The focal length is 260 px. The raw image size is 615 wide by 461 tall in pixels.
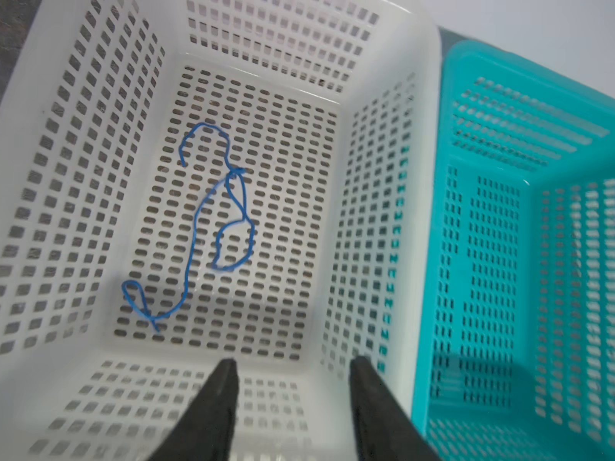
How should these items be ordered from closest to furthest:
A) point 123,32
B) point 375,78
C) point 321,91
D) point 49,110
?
point 49,110
point 123,32
point 375,78
point 321,91

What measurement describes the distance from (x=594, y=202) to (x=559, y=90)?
138 millimetres

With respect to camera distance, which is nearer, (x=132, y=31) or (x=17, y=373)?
(x=17, y=373)

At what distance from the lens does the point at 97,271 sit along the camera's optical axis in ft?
0.661

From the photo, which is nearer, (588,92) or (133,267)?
(133,267)

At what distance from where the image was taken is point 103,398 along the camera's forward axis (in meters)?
0.164

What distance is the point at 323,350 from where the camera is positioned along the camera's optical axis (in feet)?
0.801

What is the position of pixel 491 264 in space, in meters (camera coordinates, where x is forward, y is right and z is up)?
(0.336, 0.224, -0.039)

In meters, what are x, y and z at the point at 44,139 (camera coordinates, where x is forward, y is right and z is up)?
(0.145, -0.159, 0.051)

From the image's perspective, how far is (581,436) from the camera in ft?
0.915

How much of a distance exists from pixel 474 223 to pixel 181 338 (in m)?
0.349

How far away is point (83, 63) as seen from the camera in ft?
0.532

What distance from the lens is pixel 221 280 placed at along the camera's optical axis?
24.3 centimetres

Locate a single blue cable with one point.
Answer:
[251,234]

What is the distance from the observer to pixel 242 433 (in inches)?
6.73

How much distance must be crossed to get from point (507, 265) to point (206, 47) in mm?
419

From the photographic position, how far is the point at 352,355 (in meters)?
0.211
